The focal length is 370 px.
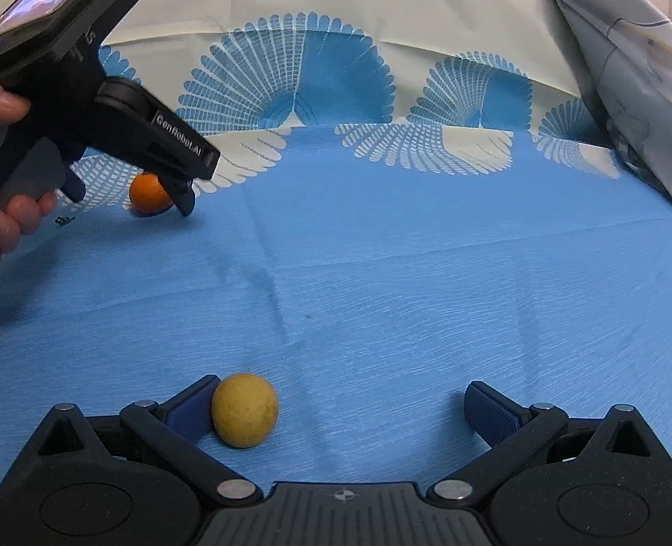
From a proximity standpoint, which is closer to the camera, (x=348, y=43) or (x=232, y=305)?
(x=232, y=305)

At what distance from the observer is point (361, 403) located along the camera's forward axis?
14.2cm

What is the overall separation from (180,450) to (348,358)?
10.1 cm

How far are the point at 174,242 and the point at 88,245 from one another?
0.227 ft

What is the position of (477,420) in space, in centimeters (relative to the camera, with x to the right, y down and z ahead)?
(5.3, 5.4, 12.2)

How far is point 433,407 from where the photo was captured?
0.461ft

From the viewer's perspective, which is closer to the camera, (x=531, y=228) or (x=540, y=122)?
(x=531, y=228)

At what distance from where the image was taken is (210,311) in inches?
6.99

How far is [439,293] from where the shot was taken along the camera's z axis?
0.199 meters

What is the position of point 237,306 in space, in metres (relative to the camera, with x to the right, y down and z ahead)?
(-0.050, 0.016, 0.181)

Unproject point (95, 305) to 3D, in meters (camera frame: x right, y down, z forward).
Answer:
(-0.134, 0.016, 0.174)

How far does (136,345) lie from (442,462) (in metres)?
0.145

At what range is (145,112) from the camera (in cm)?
15.3

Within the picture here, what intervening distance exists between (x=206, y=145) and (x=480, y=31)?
0.475 meters

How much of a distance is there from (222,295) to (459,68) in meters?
0.465

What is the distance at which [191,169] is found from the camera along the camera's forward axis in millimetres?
189

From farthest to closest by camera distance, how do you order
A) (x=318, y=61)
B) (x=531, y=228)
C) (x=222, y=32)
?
(x=318, y=61) > (x=222, y=32) > (x=531, y=228)

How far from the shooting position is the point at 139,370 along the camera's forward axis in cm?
14.5

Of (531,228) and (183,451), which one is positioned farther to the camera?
(531,228)

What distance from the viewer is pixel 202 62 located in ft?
1.103

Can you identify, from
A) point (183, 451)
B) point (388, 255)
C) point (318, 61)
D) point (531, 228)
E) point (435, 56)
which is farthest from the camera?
point (435, 56)

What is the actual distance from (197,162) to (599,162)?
613mm

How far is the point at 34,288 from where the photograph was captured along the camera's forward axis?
0.585 ft
